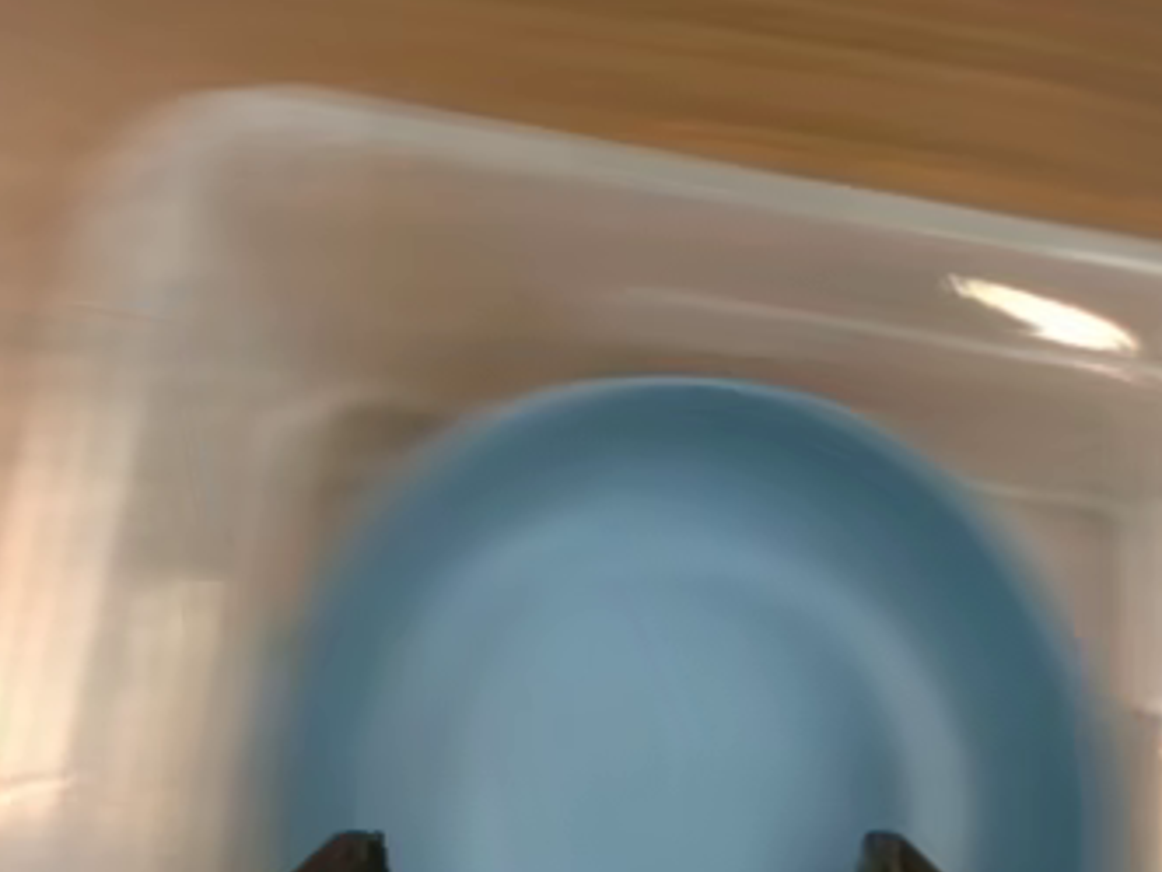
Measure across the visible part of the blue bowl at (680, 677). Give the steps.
True size: about 20.8 cm
Opposite edges: (285, 745), (1097, 745)
Apparent size = 1097 - 285 = 812 px
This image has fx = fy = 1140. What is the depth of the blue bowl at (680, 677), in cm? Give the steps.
Distance from the camera = focal length * true size / apparent size = 1140 * 20.8 / 812 = 29.2 cm
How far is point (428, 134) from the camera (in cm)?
37.1
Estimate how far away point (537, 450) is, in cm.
30.4
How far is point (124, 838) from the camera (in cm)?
30.6
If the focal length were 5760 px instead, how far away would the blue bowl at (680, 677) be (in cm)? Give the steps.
Distance from the camera = focal length * true size / apparent size = 5760 * 20.8 / 812 = 147.5 cm
